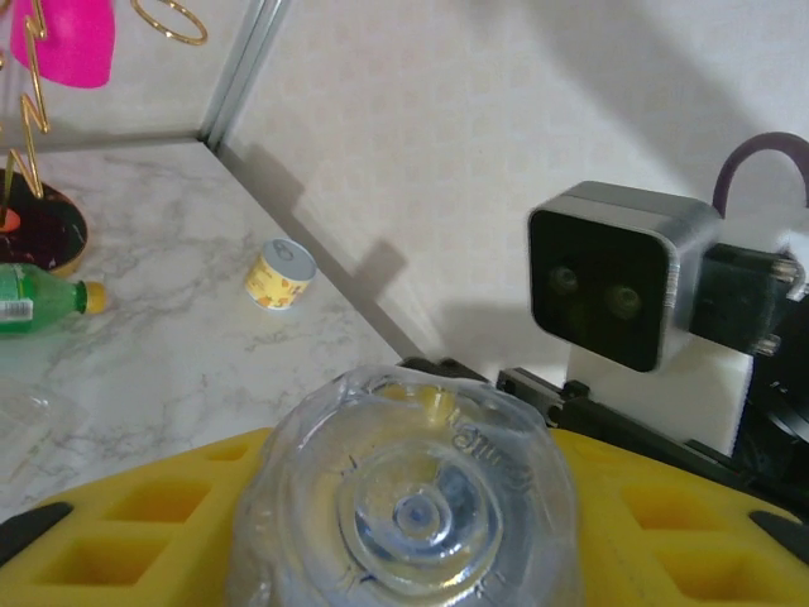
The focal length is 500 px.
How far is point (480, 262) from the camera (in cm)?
68.7
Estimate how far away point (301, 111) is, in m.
0.749
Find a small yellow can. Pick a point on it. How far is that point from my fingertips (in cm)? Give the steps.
Where the fingertips would meet: at (407, 455), depth ≈ 9.5 cm
Small yellow can: at (281, 275), depth ≈ 60.1 cm
Ahead = object depth − fingertip depth = 60.1 − 9.5 = 50.6 cm
Right of the fingertips ≈ -14.8 cm
Down from the fingertips ≈ -6.2 cm
Straight-line distance = √(ahead² + right² + down²) = √(50.6² + (-14.8)² + (-6.2)²) = 53.1 cm
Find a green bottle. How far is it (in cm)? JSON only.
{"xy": [25, 300], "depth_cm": 41.1}
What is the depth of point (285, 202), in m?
0.822
